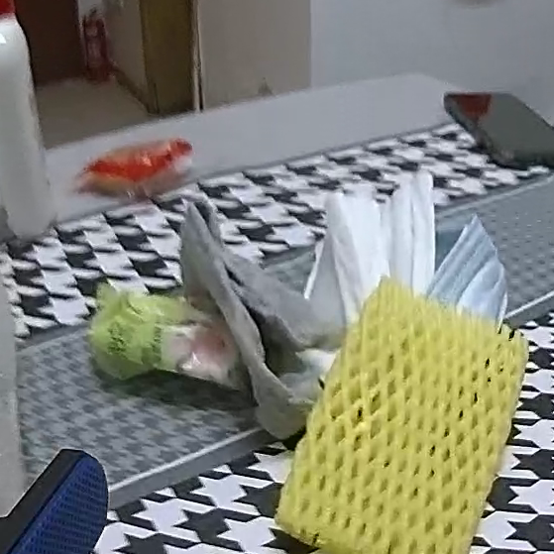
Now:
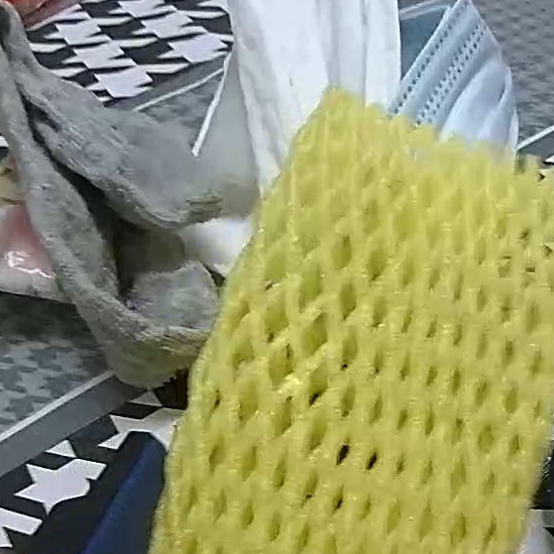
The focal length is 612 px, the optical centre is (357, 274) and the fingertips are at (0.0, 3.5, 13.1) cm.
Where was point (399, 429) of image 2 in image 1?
[417, 452]
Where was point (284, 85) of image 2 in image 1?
[364, 270]
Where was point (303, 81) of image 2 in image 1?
[374, 268]
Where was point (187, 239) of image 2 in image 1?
[303, 357]
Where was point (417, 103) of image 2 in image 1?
[443, 288]
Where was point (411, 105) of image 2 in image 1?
[439, 289]
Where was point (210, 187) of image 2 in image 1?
[323, 328]
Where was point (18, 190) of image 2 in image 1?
[214, 316]
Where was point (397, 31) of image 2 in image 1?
[433, 239]
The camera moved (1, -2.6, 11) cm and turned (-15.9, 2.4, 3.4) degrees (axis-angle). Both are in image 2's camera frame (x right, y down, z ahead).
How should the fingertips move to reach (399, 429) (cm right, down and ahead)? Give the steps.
Match in image 1: (417, 452)
Lens distortion: small
Corrected for the turn = (417, 452) rotated by (15.9, -2.4, -3.4) degrees = (394, 274)
Parallax in y = 274 − 429 = -155 px
Pixels from centre = 274 − 274 = 0 px
Depth = (focal length × move down − pixels from centre × move ahead) / parallax = (612 × (-2.6) − 0 × 11) / (-155) = (-1591.2 − 0) / (-155) = -1591.2 / (-155) = 10.3 cm
Right of the camera = (x − centre x) × depth / focal length = (399 − 357) × 10.3 / 612 = 0.7 cm
Down from the camera = (y − centre y) × depth / focal length = (429 − 274) × 10.3 / 612 = 2.6 cm
From the fingertips = (right, down, depth) − fingertips = (0.7, 2.6, 10.3) − (0.0, 3.5, 13.1) = (0.7, -0.9, -2.8) cm
If I closed now, would that point be between the fingertips? maybe
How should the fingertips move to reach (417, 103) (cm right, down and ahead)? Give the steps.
Match in image 1: (443, 288)
Lens distortion: small
Corrected for the turn = (443, 288) rotated by (15.9, -2.4, -3.4) degrees = (415, 111)
Parallax in y = 111 − 103 = 8 px, too small to triangulate
Depth ≈ 15.9 cm
Right of the camera ≈ 1.6 cm
Down from the camera ≈ -4.6 cm
From the fingertips = (right, down, depth) − fingertips = (1.6, -4.6, 15.9) − (0.0, 3.5, 13.1) = (1.6, -8.1, 2.8) cm
If I closed now, would that point be between the fingertips? no
